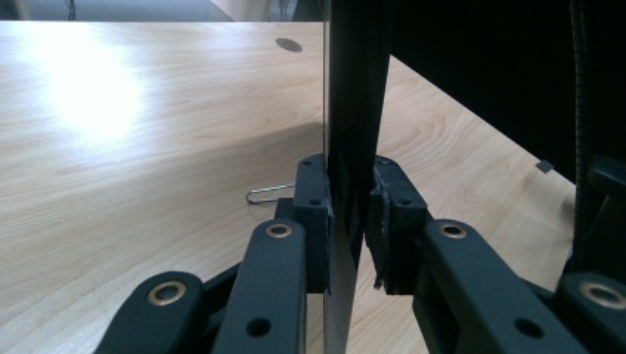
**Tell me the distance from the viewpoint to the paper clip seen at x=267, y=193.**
30.6 cm.

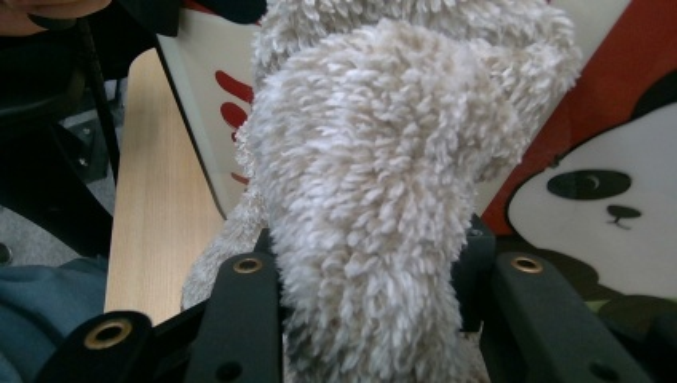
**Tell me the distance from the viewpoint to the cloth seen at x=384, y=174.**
7.1 cm.

